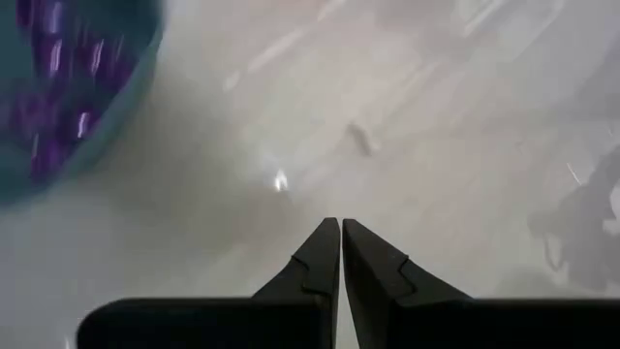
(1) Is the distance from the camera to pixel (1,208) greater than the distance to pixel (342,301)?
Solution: nope
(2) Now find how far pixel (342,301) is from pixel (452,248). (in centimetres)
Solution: around 9.4 cm
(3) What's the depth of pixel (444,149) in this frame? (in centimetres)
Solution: around 22.6 cm
